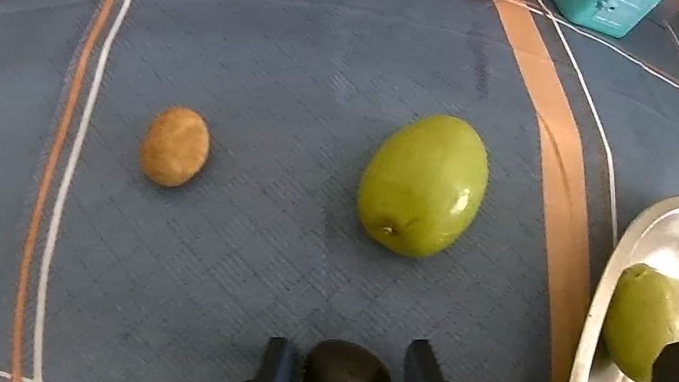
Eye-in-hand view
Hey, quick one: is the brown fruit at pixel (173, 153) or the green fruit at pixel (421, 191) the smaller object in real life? The brown fruit.
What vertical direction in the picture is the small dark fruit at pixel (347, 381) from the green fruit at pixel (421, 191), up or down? Down.
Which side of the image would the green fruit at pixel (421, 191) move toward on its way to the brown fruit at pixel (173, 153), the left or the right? Left.
